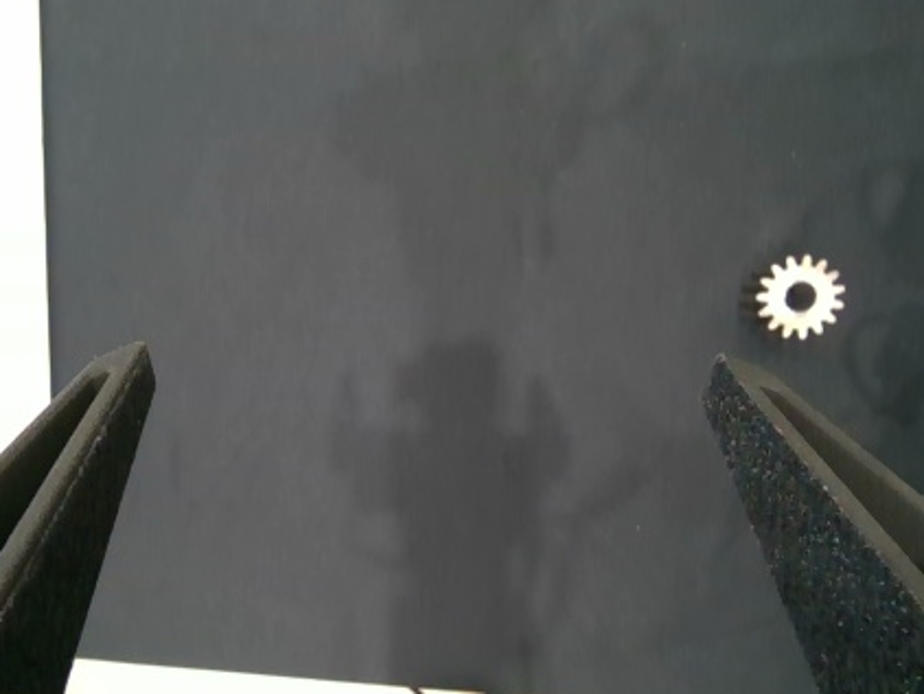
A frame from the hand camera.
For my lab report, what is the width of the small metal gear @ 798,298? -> about 0.041 metres
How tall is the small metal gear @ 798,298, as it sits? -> about 0.026 metres
